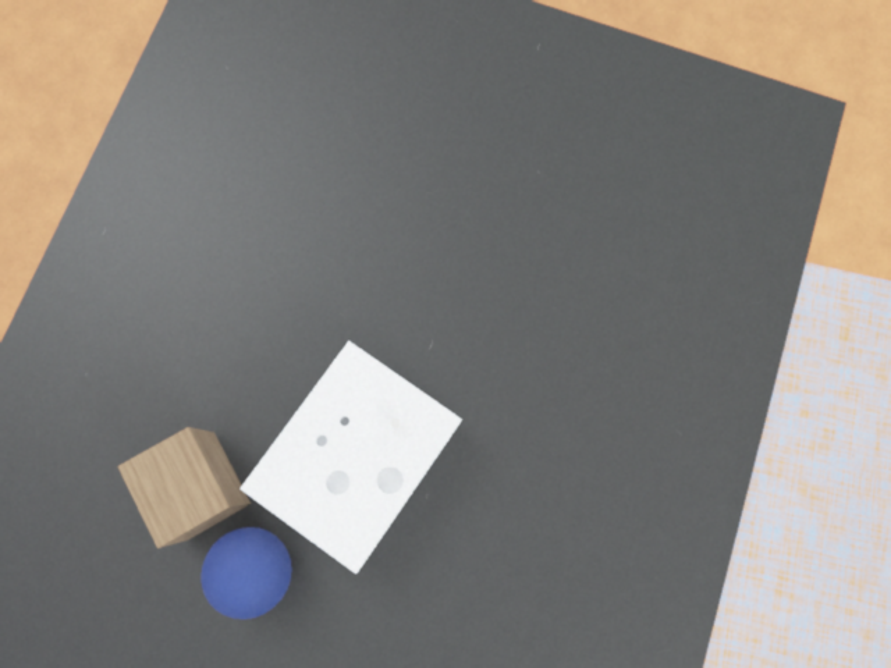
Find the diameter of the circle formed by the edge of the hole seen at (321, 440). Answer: 6 millimetres
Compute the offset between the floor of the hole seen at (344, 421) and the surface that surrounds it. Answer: 7 millimetres
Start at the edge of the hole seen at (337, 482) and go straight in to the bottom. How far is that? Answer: 6 millimetres
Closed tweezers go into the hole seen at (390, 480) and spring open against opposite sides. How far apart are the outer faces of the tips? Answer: 13 millimetres
